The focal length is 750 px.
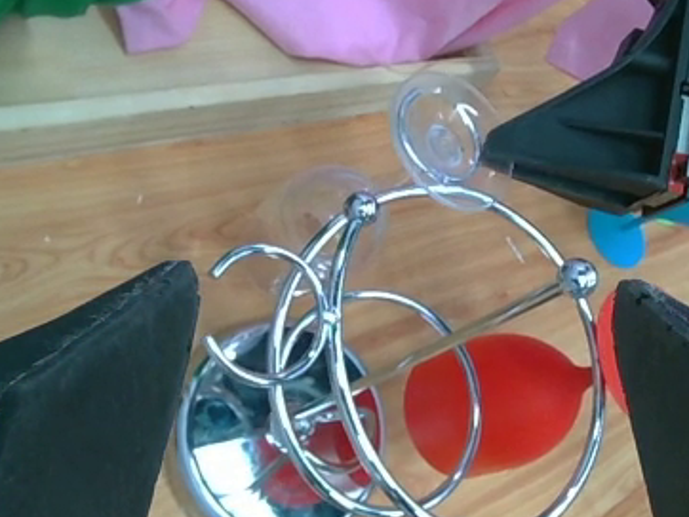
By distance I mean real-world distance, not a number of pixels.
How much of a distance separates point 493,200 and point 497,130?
0.116 feet

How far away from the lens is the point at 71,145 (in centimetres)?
48.4

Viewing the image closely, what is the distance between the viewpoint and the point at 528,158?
1.096ft

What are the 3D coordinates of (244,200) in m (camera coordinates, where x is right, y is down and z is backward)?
(-0.072, -0.043, -0.547)

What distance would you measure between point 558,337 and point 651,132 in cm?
35.0

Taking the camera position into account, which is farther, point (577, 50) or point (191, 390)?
point (577, 50)

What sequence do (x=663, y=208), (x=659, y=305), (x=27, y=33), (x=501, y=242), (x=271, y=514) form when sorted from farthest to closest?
(x=501, y=242) > (x=27, y=33) > (x=271, y=514) > (x=663, y=208) > (x=659, y=305)

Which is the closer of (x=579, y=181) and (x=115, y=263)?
(x=579, y=181)

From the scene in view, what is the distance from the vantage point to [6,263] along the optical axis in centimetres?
46.2

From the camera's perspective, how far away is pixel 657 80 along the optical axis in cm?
32.1

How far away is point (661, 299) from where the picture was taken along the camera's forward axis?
12.3cm

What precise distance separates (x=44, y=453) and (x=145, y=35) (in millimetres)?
489

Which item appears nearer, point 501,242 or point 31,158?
point 31,158

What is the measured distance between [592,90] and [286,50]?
0.33 meters

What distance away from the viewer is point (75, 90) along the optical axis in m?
0.51

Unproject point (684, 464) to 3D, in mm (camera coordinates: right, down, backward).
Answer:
(50, 30, -108)

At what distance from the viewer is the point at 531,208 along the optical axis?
0.68 meters

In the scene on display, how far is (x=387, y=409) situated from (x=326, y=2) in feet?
1.08

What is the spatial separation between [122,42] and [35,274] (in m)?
0.18

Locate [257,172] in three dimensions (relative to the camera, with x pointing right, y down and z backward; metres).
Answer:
(-0.064, -0.066, -0.560)

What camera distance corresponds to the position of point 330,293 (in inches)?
10.40

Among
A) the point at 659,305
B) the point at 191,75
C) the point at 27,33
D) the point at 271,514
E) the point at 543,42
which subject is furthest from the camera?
the point at 543,42

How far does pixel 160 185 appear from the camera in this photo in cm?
52.3
